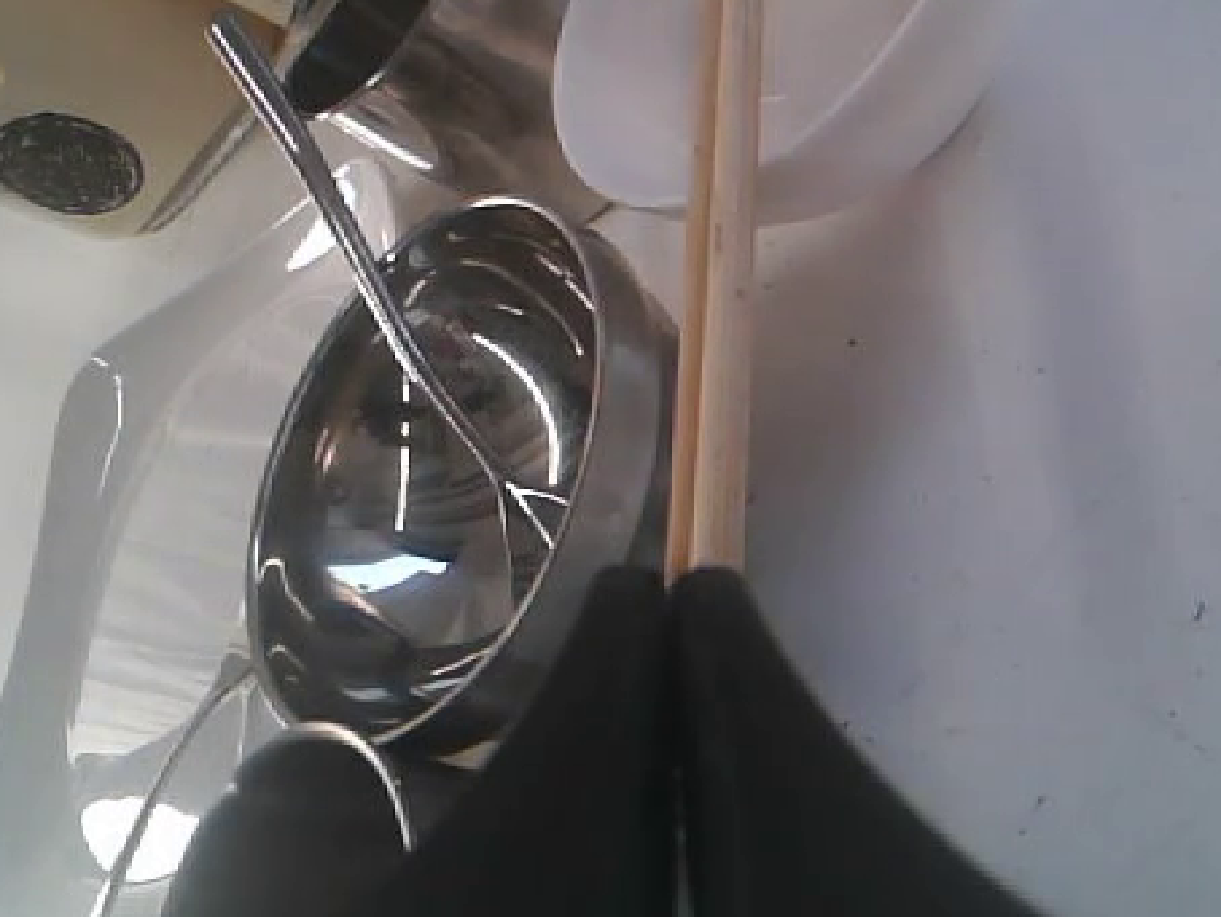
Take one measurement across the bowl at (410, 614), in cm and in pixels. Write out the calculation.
Physical span ≈ 12.8 cm
Edge pixels: (404, 743), (538, 209)
Apparent span = √((538 − 404)² + (743 − 209)²) = 551 px
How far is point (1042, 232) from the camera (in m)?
0.294
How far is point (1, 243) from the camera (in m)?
0.915
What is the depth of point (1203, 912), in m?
0.212
